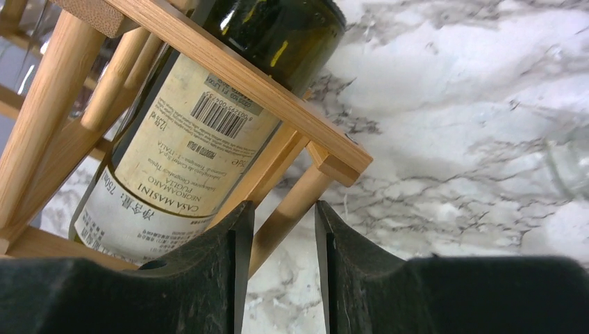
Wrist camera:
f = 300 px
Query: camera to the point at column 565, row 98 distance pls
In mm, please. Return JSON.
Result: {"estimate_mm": 220}
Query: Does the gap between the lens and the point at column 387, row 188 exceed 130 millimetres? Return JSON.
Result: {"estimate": true}
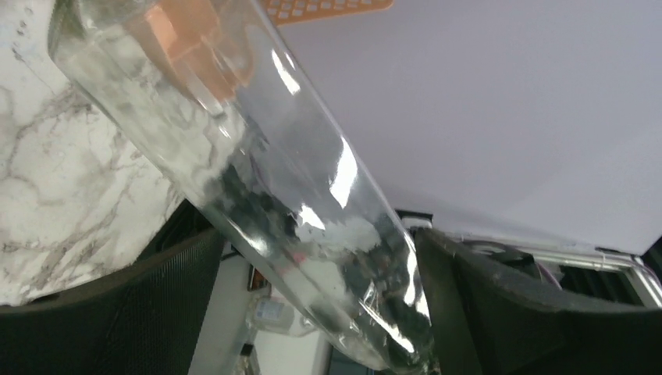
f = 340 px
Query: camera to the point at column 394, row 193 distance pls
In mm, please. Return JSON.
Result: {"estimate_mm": 834}
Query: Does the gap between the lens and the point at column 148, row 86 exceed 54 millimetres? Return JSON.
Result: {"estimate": true}
